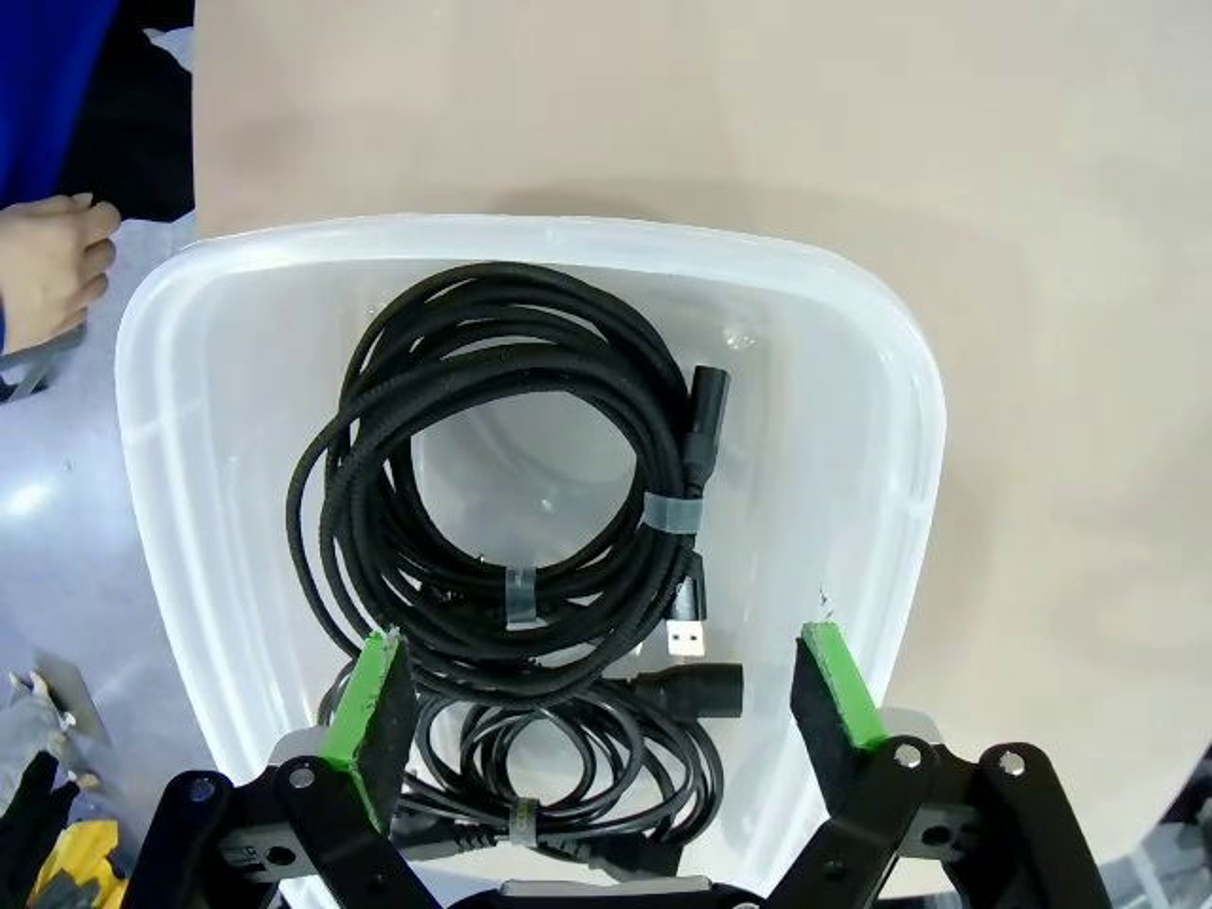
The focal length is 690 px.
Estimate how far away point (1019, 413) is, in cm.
24.8
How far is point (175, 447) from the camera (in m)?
0.17
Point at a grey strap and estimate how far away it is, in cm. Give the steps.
Position in the image: (671, 516)
Edge pixels: (644, 511), (701, 518)
Size in the image = √((701 − 644)² + (518 − 511)²) = 57 px
Actual size ≈ 1.8 cm
Distance from the camera = focal length × actual size ÷ size in the image = 690 × 1.8 ÷ 57 = 21.8 cm
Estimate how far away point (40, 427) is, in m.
1.38
